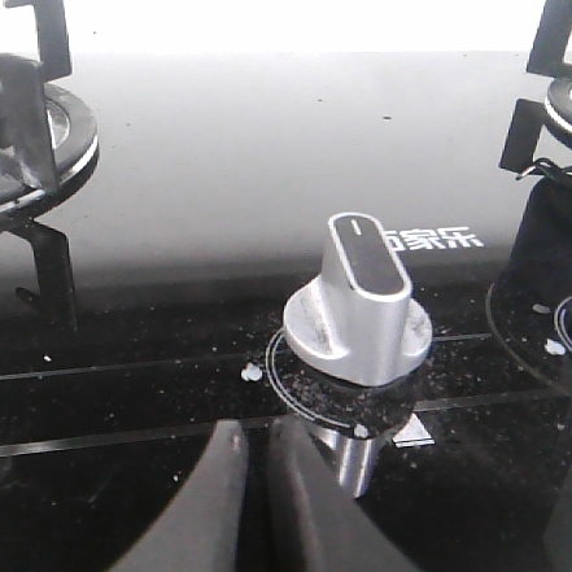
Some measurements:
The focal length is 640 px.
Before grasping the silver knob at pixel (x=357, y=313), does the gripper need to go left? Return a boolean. false
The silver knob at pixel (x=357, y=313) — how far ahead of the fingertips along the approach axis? About 5.1 centimeters, forward only.
